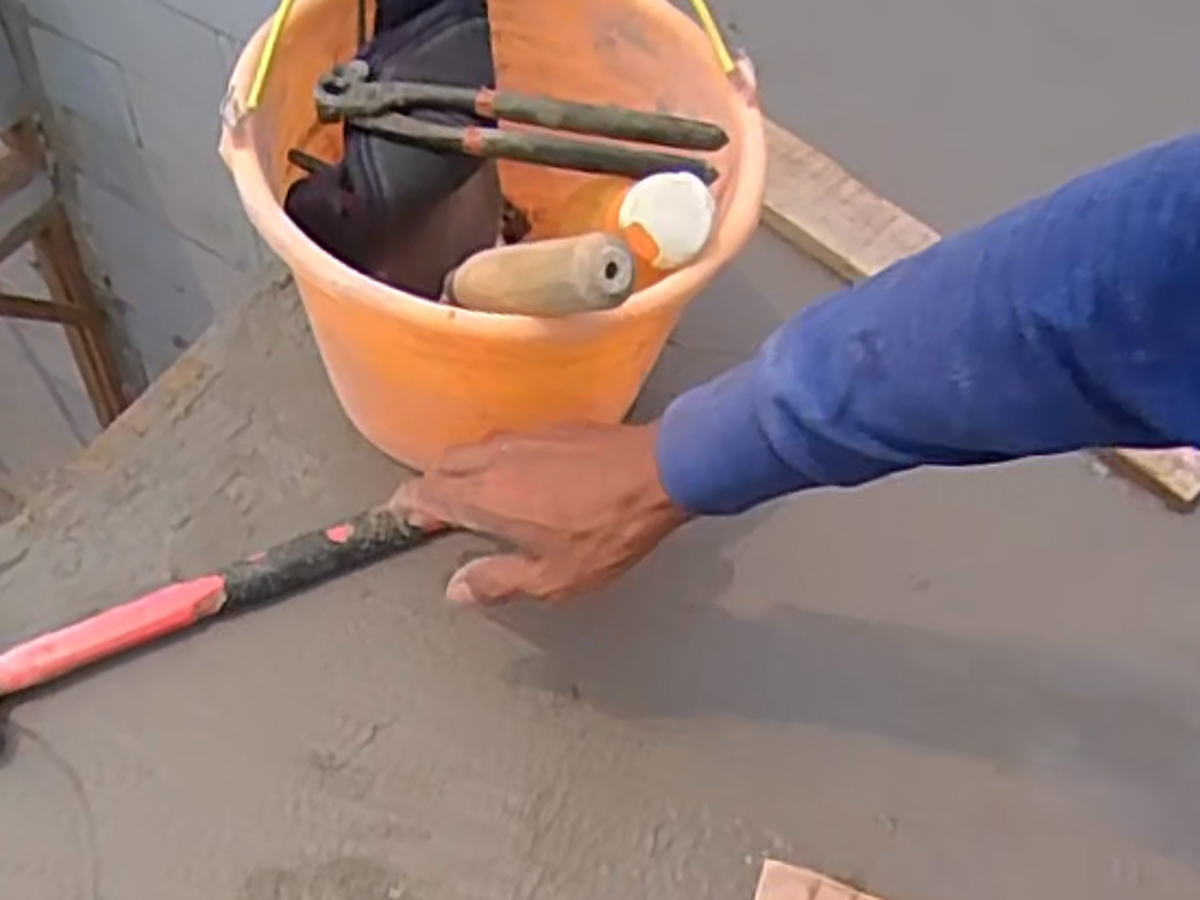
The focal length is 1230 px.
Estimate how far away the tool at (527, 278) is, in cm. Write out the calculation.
Edge pixels: (443, 294), (635, 265)
Actual size across the line of sight: about 9.5 cm
Apparent size = sqrt((635 - 443)^2 + (294 - 265)^2) = 194 px
Distance from the camera = focal length * actual size / apparent size = 1230 * 9.5 / 194 = 60.2 cm
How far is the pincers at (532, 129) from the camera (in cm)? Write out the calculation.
Edge pixels: (315, 98), (713, 166)
Actual size across the line of sight: about 22.2 cm
Apparent size = sqrt((713 - 315)^2 + (166 - 98)^2) = 404 px
Distance from the camera = focal length * actual size / apparent size = 1230 * 22.2 / 404 = 67.6 cm
